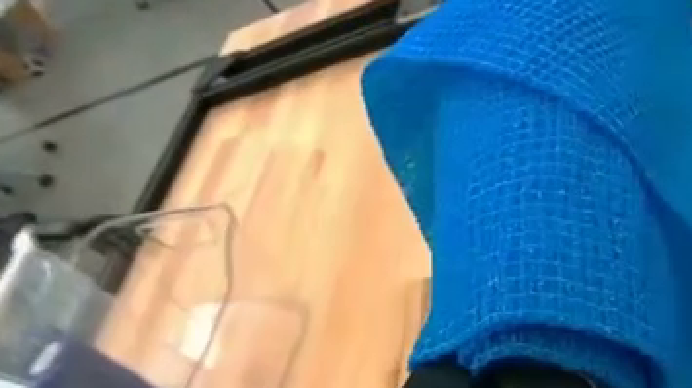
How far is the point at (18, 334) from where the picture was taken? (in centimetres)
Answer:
I'd say 42.5 centimetres.
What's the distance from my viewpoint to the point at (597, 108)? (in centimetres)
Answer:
Its depth is about 10.7 centimetres.
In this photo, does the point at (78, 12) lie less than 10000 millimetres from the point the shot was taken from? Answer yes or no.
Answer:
yes
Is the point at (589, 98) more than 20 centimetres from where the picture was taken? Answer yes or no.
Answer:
no
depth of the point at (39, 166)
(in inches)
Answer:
Depth: 141.1 inches.
